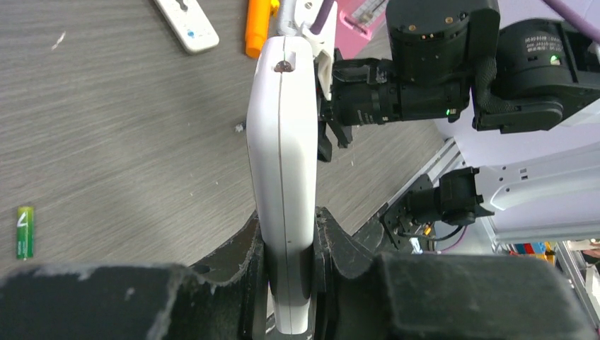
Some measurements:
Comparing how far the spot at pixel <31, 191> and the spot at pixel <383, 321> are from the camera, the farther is the spot at pixel <31, 191>.
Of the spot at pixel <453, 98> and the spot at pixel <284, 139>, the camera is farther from the spot at pixel <453, 98>.
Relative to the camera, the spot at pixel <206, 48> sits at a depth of 0.391 m.
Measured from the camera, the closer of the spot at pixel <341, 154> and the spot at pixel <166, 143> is the spot at pixel <166, 143>.
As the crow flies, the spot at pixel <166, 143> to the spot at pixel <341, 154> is 0.284 m.
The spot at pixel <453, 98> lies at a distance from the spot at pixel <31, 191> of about 0.372 m.
